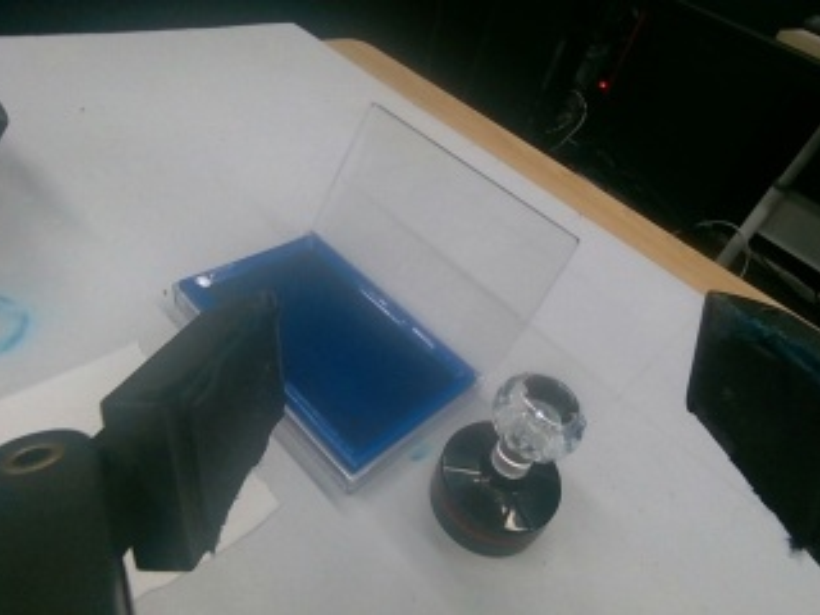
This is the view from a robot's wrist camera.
Which half of the frame is the worse place to drop a tool that must not touch the faceted crystal knob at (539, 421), left or right?
right
To get the faceted crystal knob out of the picture by the longest sideways route, do I slide it right or left?
left
A crop window starts centred on the image; to bring it closer to the paper at (57, 403), should it slide left or right?
left
